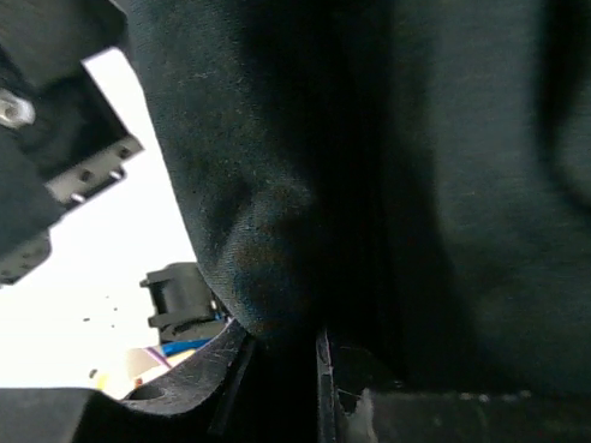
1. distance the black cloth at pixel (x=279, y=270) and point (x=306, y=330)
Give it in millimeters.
17 mm
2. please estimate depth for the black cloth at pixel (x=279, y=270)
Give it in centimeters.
11.4 cm
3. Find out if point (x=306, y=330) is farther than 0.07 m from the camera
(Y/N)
Y
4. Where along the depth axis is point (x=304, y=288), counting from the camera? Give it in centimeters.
11.6 cm
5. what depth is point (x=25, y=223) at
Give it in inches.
7.8 in
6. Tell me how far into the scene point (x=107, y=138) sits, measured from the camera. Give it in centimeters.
22.6 cm
